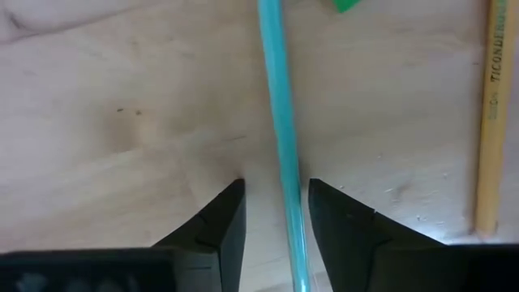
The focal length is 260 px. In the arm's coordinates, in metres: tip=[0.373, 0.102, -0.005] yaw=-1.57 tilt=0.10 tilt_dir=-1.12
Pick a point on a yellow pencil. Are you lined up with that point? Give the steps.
Yellow pencil: at (492, 114)
Where the gripper would land: (283, 188)
Error right in the picture ≈ 0.086 m
Error up in the picture ≈ 0.030 m
Picture right, in the arm's axes = (cos(yaw), sin(yaw)) = (cos(-1.57), sin(-1.57)) = (0.001, -1.000)
Picture up, in the arm's axes = (-sin(yaw), cos(yaw)) = (1.000, 0.001)
Move = error right × picture right + error up × picture up = 0.086 × (0.001, -1.000) + 0.030 × (1.000, 0.001) = (0.030, -0.086) m
New position = tip + move = (0.373, 0.102) + (0.030, -0.086) = (0.403, 0.016) m
Length of the move = √(0.030² + (-0.086)²) = 0.091 m
Lined up (within 0.02 m)? 0.091 ≥ 0.02, so no
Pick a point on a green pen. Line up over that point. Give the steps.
Green pen: at (283, 122)
Where the gripper would land: (283, 188)
Error right in the picture ≈ -0.001 m
Error up in the picture ≈ 0.028 m
Picture right, in the arm's axes = (cos(yaw), sin(yaw)) = (cos(-1.57), sin(-1.57)) = (0.001, -1.000)
Picture up, in the arm's axes = (-sin(yaw), cos(yaw)) = (1.000, 0.001)
Move = error right × picture right + error up × picture up = -0.001 × (0.001, -1.000) + 0.028 × (1.000, 0.001) = (0.028, 0.001) m
New position = tip + move = (0.373, 0.102) + (0.028, 0.001) = (0.401, 0.103) m
Length of the move = √(0.028² + 0.001²) = 0.028 m
Lined up already (within 0.02 m)? 0.028 ≥ 0.02, so no
